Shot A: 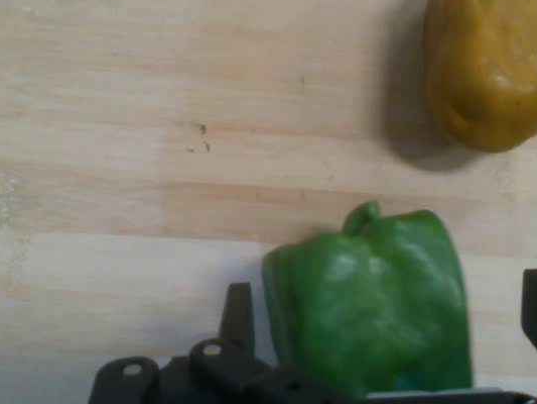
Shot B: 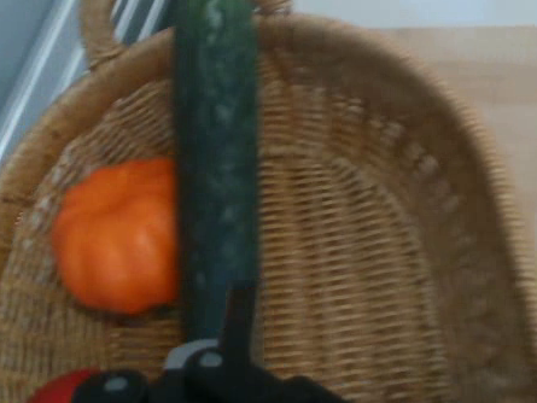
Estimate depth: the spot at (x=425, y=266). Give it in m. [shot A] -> Around 0.182 m.
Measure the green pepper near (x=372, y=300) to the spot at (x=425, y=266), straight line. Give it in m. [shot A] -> I get 0.019 m.
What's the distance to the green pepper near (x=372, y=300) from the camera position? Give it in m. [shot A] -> Roughly 0.181 m.
